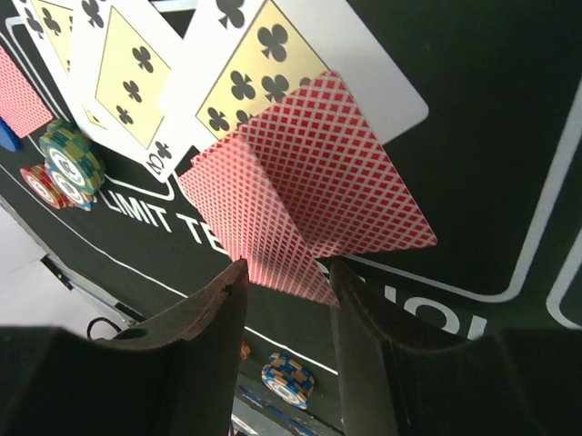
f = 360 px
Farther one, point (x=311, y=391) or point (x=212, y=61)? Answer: point (x=311, y=391)
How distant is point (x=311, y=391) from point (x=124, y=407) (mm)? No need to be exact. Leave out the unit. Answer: 245
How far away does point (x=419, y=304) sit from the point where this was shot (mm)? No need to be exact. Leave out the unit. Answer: 138
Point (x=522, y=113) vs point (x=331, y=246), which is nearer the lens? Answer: point (x=522, y=113)
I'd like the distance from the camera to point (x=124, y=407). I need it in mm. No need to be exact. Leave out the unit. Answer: 50
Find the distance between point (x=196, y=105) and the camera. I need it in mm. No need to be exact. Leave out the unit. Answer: 130
